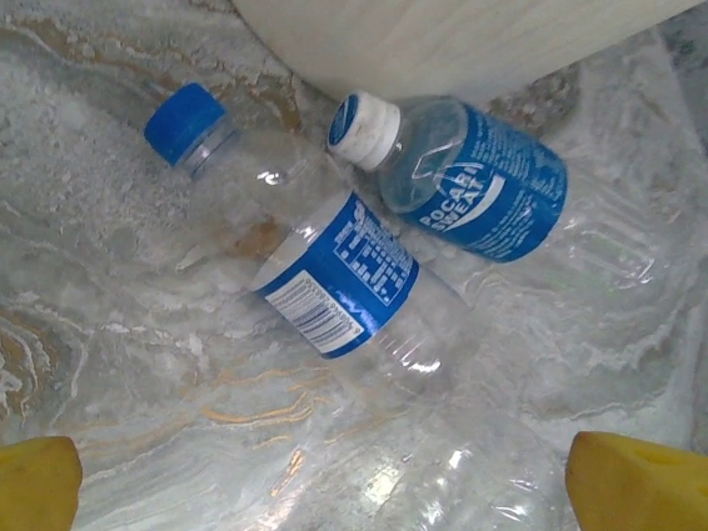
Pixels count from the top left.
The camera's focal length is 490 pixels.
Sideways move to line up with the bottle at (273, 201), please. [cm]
Left 1.8cm.

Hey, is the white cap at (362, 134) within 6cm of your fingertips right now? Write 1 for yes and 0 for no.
0

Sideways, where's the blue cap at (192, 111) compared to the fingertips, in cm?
Left 4.7cm.

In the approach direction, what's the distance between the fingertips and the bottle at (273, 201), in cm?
11.1cm.

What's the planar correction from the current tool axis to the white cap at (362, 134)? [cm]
Right 1.8cm, up 3.7cm.

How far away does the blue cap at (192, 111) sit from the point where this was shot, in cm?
17.7cm.

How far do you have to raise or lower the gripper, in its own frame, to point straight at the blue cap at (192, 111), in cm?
Up 5.0cm.

